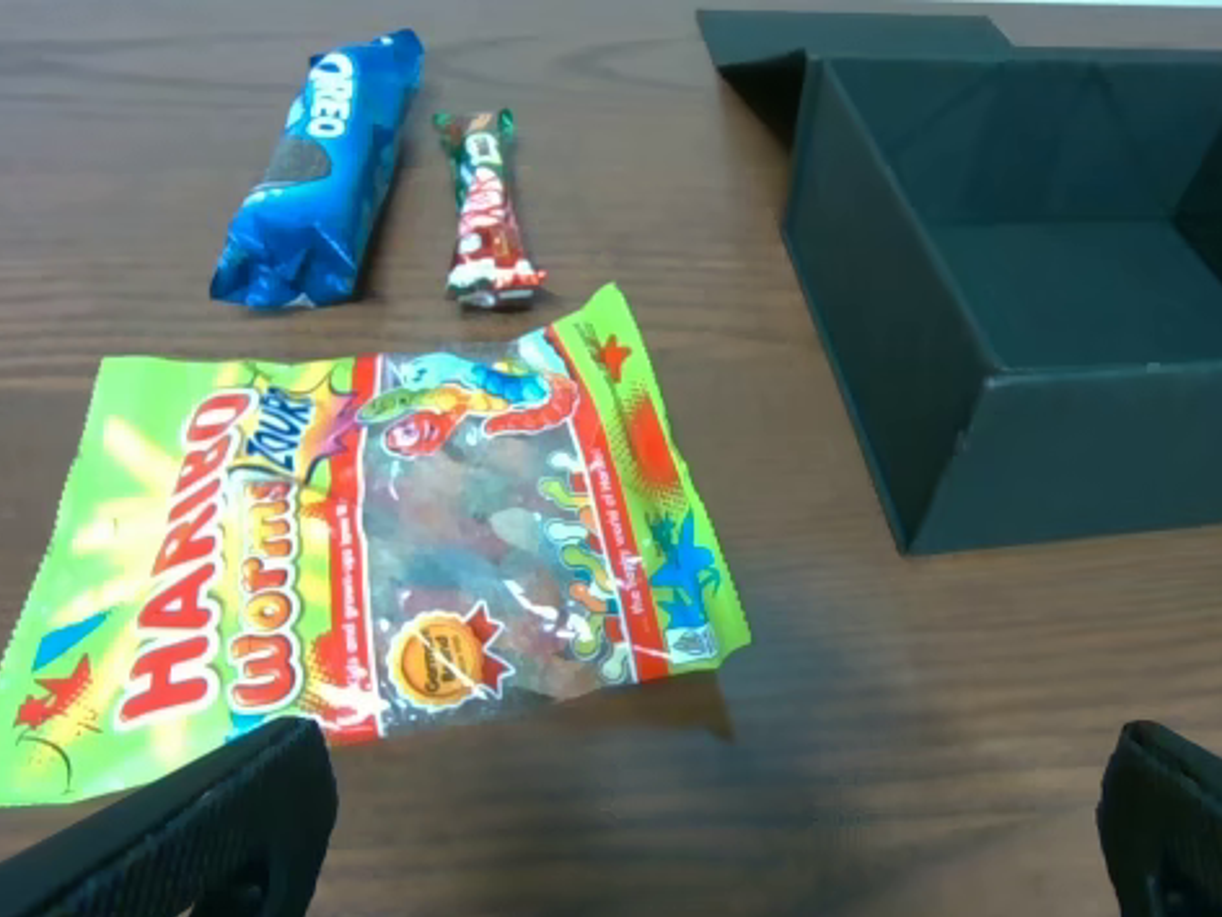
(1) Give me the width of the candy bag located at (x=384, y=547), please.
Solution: Somewhere near 0.18 meters.
